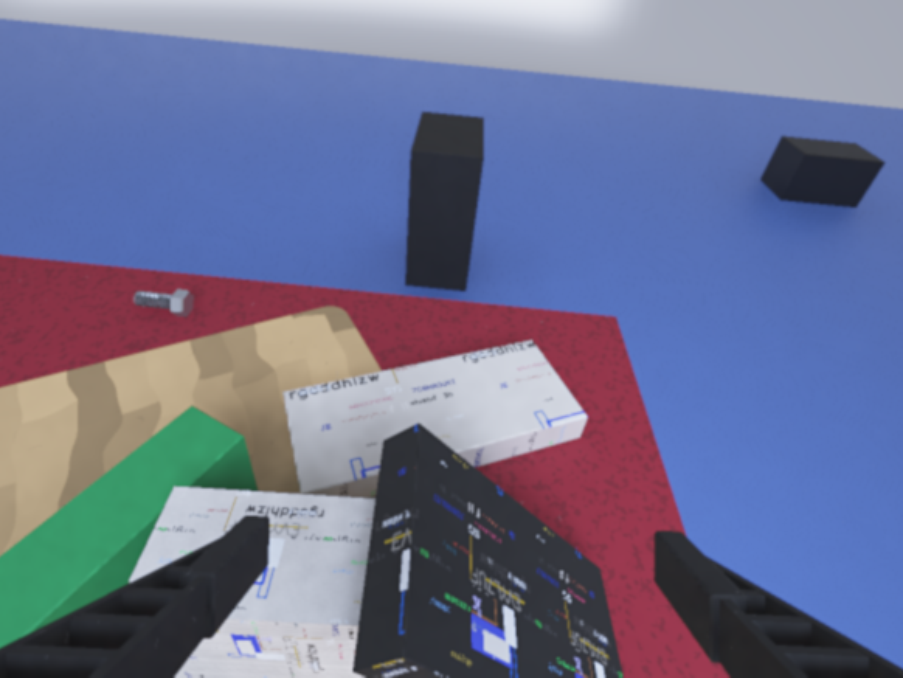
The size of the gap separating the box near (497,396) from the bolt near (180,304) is 0.13 meters.
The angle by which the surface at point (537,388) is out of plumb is 90 degrees.
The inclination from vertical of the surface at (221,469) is 1 degree.
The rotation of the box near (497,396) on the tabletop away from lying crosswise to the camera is 21 degrees.
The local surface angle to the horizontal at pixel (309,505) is 0 degrees.
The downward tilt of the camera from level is 42 degrees.
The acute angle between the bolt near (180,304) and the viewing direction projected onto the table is 89 degrees.
